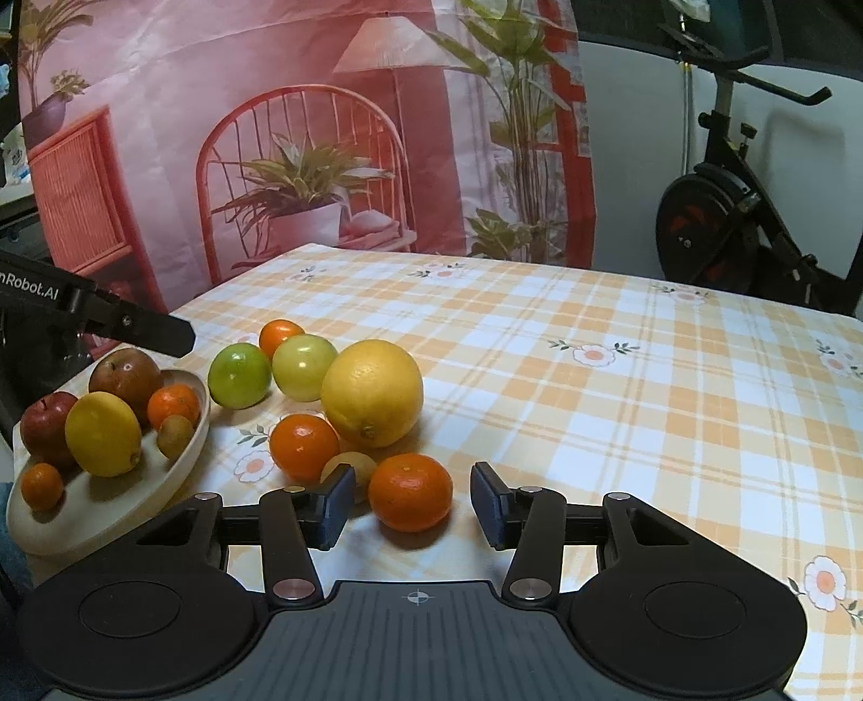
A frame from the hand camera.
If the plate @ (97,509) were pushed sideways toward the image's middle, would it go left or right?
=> Right
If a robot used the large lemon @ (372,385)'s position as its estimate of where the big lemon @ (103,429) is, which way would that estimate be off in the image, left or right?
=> Right
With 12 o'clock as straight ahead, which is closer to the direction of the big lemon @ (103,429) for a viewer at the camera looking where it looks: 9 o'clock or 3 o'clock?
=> 9 o'clock
